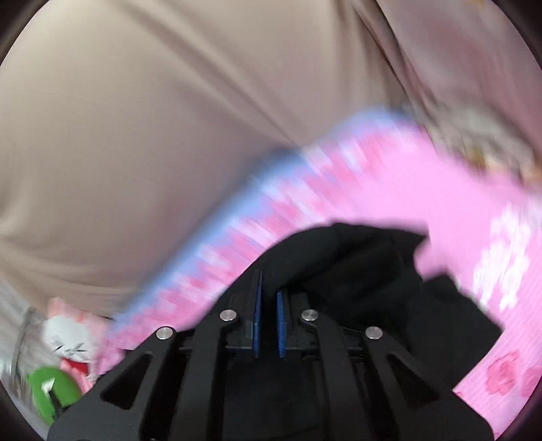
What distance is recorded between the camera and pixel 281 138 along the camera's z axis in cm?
35.6

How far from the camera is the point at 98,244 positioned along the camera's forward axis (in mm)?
353

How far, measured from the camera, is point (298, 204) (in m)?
0.34

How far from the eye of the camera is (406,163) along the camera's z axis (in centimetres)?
23.5

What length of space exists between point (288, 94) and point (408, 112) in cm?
25.5

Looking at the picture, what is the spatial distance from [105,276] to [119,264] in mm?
102

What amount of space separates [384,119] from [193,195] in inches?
15.79

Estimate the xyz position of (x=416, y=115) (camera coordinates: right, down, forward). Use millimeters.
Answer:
(286, -207, 292)

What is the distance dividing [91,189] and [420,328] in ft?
1.65

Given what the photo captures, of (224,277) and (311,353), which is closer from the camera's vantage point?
(311,353)

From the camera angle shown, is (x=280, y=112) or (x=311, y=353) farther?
(x=280, y=112)

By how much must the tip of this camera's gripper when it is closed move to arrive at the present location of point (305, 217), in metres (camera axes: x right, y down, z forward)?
(0.054, -0.043, 0.185)

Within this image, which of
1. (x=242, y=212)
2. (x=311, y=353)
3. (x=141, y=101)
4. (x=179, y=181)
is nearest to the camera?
(x=311, y=353)

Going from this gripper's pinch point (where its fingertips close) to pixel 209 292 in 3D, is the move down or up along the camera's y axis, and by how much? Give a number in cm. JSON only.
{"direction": "down", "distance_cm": 9.4}

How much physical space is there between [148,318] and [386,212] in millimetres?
603

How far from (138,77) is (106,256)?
1.316 ft

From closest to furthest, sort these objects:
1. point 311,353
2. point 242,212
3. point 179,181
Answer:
point 311,353, point 179,181, point 242,212

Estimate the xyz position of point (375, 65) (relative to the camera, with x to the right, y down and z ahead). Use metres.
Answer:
(0.186, -0.275, 0.252)

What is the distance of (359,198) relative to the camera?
0.864 feet

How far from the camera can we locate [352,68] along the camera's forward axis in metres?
0.26

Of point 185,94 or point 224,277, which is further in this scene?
point 224,277

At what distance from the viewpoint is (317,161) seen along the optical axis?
0.37 metres

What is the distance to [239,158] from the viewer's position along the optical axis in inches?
15.03

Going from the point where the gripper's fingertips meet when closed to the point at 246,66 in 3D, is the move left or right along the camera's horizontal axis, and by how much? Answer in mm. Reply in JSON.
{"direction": "left", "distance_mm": 35}

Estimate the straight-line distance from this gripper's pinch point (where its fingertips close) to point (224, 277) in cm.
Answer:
24.7

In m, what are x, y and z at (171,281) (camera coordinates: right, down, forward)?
(-0.256, 0.154, 0.487)

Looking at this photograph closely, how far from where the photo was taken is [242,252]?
36.2 cm
